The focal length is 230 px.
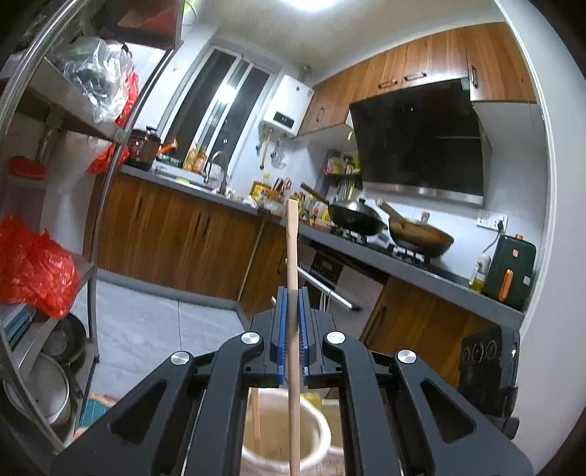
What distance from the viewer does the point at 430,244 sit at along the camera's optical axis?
0.75m

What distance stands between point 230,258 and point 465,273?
4.687 feet

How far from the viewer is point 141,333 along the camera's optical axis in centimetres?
92.8

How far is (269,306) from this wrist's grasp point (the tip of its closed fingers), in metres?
1.12

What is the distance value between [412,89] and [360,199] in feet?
2.34

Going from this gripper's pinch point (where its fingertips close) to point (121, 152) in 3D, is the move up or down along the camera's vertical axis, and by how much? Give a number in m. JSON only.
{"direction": "up", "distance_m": 0.305}

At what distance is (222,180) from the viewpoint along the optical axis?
1.82 meters

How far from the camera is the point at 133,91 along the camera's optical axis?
31.14 inches

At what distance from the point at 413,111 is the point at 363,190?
73.7 centimetres

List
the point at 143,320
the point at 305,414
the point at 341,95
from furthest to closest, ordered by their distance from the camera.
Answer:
the point at 341,95 > the point at 143,320 > the point at 305,414

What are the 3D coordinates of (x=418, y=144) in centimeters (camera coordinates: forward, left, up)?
(101.1, -70.0, 52.0)

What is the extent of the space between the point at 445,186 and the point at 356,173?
27.96 inches

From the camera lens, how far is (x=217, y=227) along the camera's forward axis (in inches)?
56.16

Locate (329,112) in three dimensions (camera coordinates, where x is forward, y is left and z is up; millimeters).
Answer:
(1539, -304, 987)

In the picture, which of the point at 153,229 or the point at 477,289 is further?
the point at 153,229

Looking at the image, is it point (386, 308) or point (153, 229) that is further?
point (153, 229)

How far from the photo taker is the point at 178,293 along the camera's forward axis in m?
1.40

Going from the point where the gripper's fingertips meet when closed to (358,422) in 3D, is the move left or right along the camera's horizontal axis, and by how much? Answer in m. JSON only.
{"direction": "right", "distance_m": 0.017}

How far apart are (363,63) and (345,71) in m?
0.22

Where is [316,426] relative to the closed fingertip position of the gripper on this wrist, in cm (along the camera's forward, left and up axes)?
(0.4, -2.1, -11.6)

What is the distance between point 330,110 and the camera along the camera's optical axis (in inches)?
60.24

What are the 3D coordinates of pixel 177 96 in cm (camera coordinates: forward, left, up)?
(153.4, 101.3, 128.2)

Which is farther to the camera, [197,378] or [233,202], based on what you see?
[233,202]

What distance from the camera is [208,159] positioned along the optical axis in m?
1.86

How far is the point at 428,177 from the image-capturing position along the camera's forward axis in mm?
1038

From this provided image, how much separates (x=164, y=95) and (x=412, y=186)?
1.95 meters

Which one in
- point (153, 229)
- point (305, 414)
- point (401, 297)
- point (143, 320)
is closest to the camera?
point (305, 414)
